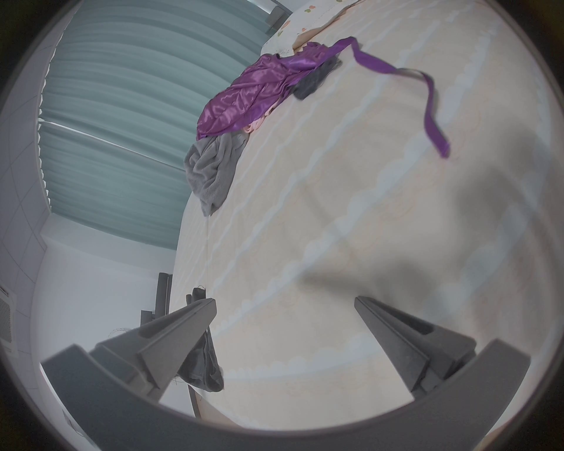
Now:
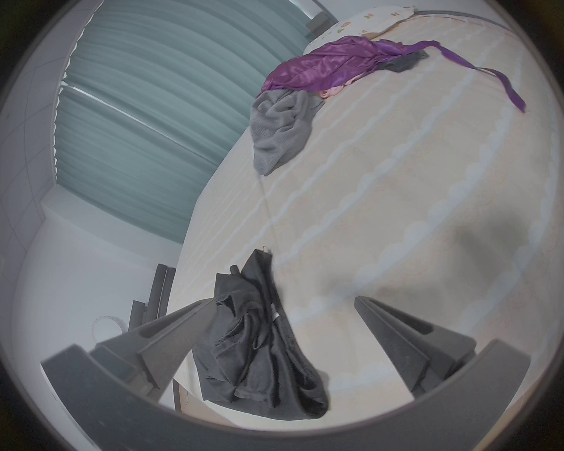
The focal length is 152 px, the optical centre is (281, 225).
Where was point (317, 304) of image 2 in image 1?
[218, 330]
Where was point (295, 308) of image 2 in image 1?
[213, 329]
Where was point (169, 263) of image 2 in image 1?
[169, 271]
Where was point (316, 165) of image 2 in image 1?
[226, 223]
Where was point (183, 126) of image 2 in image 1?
[159, 143]
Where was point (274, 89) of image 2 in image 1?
[200, 139]
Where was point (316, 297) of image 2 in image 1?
[218, 326]
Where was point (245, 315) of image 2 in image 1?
hidden
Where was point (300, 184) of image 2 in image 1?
[219, 238]
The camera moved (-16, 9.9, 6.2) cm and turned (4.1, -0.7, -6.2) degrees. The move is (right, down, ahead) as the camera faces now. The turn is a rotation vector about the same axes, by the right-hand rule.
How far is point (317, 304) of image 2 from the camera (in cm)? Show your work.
Same point in image 1: (218, 330)
Lens distortion: too large to triangulate
Depth ≈ 14.3 cm
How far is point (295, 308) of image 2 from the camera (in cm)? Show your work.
Same point in image 1: (213, 329)
Lens distortion: too large to triangulate
Depth ≈ 16.0 cm
